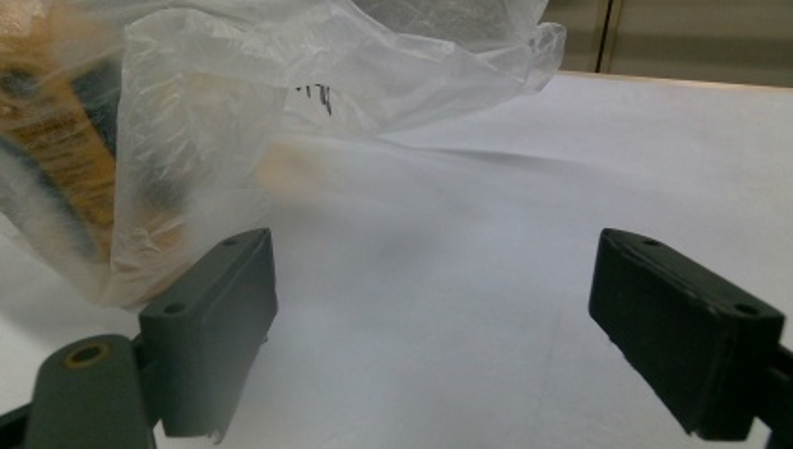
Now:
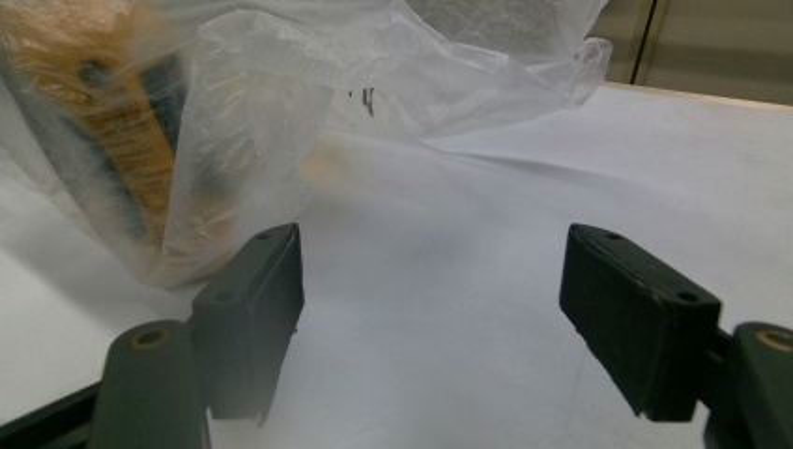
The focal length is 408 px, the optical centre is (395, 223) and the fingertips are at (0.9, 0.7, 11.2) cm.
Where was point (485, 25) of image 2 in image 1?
[434, 14]
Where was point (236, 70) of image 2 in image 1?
[171, 71]
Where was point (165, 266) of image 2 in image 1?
[115, 283]
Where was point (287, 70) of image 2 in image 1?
[225, 69]
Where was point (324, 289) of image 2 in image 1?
[296, 295]
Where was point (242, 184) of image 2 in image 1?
[185, 190]
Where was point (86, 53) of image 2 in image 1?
[4, 61]
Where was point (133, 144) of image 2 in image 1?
[71, 157]
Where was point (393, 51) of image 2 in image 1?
[334, 45]
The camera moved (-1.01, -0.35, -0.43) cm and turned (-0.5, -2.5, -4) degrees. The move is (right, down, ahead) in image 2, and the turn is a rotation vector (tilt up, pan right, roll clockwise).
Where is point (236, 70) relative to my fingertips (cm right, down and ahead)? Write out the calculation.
Same point in image 1: (171, 71)
Lens distortion: small
Without the rotation = (171, 71) rotated by (0.5, 2.5, 4) degrees = (204, 56)
Shift in x = 204 − 236 = -32 px
Pixels from centre = 204 − 395 = -191 px
Depth = (focal length × move right − pixels from centre × move ahead) / shift = (408 × (-1.01) − (-191) × (-0.43)) / (-32) = (-412.08 − 82.13) / (-32) = -494.21 / (-32) = 15.4 cm
Right of the camera ≈ -6.1 cm
Down from the camera ≈ -5.9 cm
Offset = (right, down, depth) − fingertips = (-6.1, -5.9, 15.4) − (0.9, 0.7, 11.2) = (-7.0, -6.6, 4.2) cm
Is that point where the fingertips would close? no
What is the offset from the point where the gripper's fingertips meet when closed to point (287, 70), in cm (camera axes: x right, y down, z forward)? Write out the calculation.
Same point in image 1: (225, 69)
Lens distortion: small
Without the rotation = (225, 69) rotated by (0.5, 2.5, 4) degrees = (256, 57)
Shift in x = 256 − 287 = -31 px
Pixels from centre = 256 − 395 = -139 px
Depth = (focal length × move right − pixels from centre × move ahead) / shift = (408 × (-1.01) − (-139) × (-0.43)) / (-31) = (-412.08 − 59.77) / (-31) = -471.85 / (-31) = 15.2 cm
Right of the camera = (x − centre x) × depth / focal length = (287 − 395) × 15.2 / 408 = -4.0 cm
Down from the camera = (y − centre y) × depth / focal length = (70 − 223) × 15.2 / 408 = -5.7 cm
Offset = (right, down, depth) − fingertips = (-4.0, -5.7, 15.2) − (0.9, 0.7, 11.2) = (-4.9, -6.4, 4.0) cm
Is that point where the fingertips would close? no
